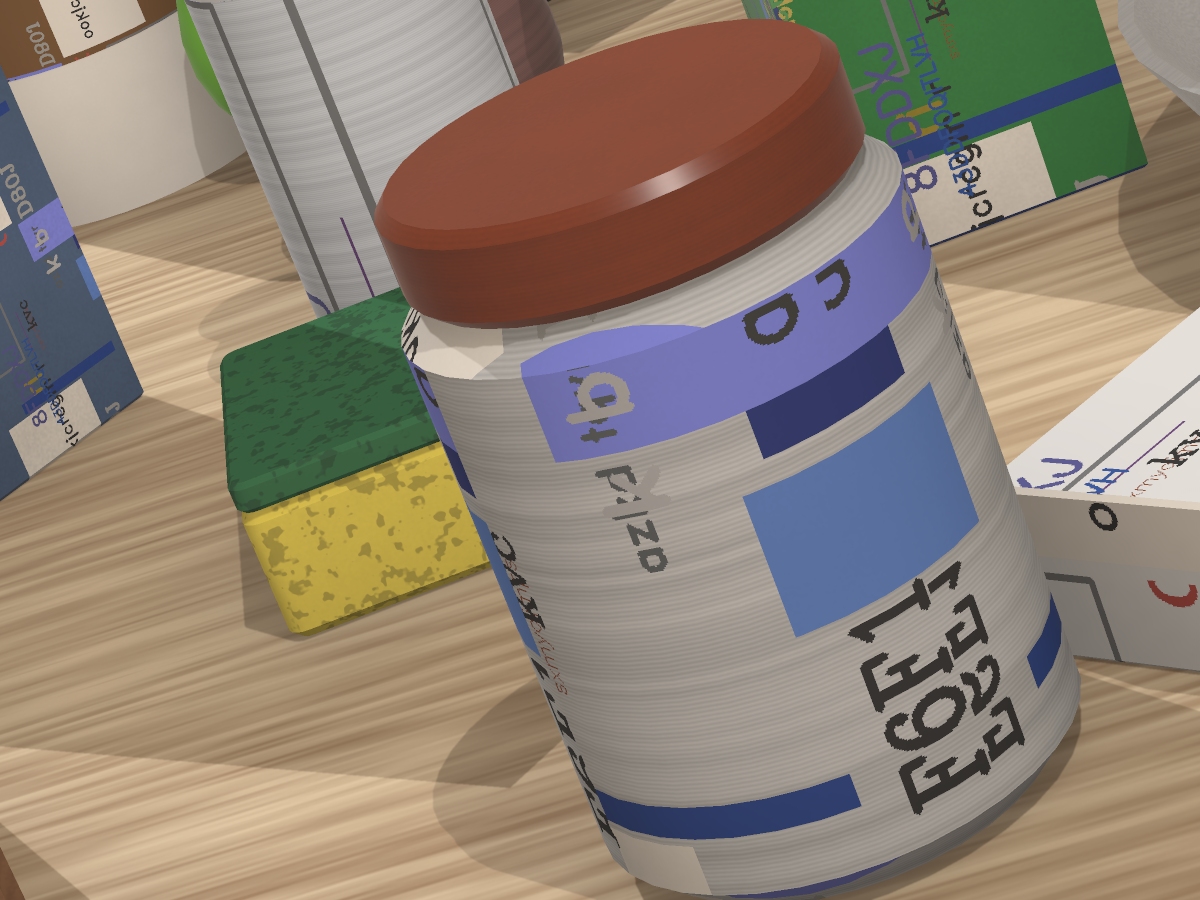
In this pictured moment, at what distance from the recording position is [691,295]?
0.522m

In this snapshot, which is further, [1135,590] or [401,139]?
[401,139]

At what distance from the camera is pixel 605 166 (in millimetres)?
529

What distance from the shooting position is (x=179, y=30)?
978mm

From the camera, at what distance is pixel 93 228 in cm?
98.0

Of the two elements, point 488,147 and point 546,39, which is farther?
point 546,39

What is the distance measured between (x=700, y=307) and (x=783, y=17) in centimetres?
23.8

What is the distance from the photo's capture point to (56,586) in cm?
77.2

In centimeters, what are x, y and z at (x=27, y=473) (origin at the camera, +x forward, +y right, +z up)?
(83.1, -11.9, -0.5)

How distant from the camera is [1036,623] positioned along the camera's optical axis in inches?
22.10

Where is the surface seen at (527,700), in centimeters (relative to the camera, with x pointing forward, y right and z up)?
(65.2, -1.2, -4.1)

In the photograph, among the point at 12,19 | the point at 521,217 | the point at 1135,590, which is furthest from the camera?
the point at 12,19

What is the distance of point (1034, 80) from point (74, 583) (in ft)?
0.683

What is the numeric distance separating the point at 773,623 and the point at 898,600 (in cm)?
1.8

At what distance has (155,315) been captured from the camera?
90.2cm

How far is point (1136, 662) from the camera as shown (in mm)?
588

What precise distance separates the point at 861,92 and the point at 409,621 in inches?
5.56
